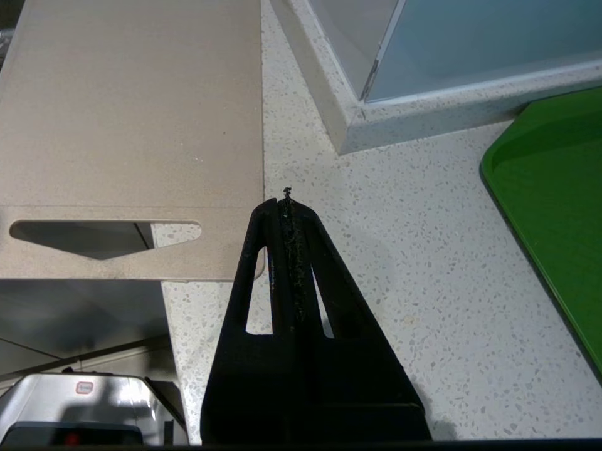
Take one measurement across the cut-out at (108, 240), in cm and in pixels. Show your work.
Actual size ≈ 13.7 cm
Edges: (22, 240), (191, 240)
Size in pixels = 191 - 22 = 169 px
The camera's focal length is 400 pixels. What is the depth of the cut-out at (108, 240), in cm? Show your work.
Distance from the camera = focal length * actual size / size in pixels = 400 * 13.7 / 169 = 32.4 cm
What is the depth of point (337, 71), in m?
0.329
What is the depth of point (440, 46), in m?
0.287
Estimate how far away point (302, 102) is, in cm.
36.1
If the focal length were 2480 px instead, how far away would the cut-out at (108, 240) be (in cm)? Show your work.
Distance from the camera = focal length * actual size / size in pixels = 2480 * 13.7 / 169 = 201.0 cm
